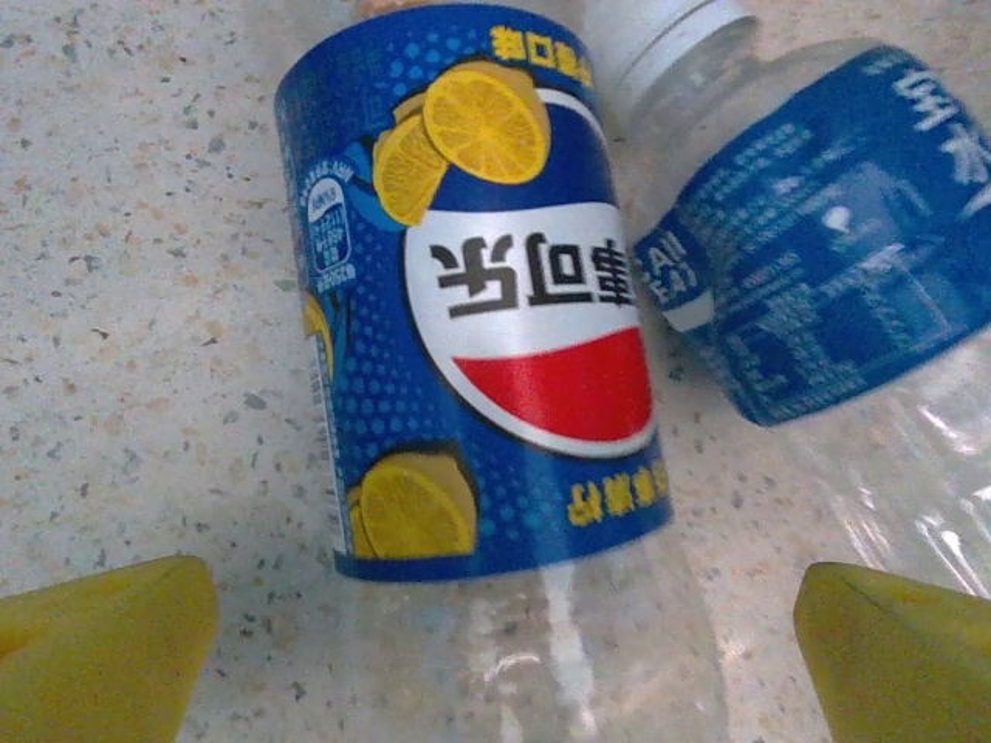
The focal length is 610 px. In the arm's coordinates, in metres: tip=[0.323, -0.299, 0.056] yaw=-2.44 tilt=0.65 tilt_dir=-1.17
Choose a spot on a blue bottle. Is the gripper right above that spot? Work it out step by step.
Blue bottle: at (479, 294)
Where the gripper would land: (503, 592)
Offset right in the image ≈ -0.007 m
Offset up in the image ≈ 0.041 m
Image right, in the arm's axes = (cos(yaw), sin(yaw)) = (cos(-2.44), sin(-2.44)) = (-0.764, -0.645)
Image up, in the arm's axes = (-sin(yaw), cos(yaw)) = (0.645, -0.764)
Move = offset right * image right + offset up * image up = -0.007 * (-0.764, -0.645) + 0.041 * (0.645, -0.764) = (0.032, -0.027) m
Goal = tip + move = (0.323, -0.299) + (0.032, -0.027) = (0.355, -0.326) m
Distance to move = sqrt(0.032^2 + (-0.027)^2) = 0.042 m
Lined up (within 0.02 m)? 0.042 >= 0.02, so no
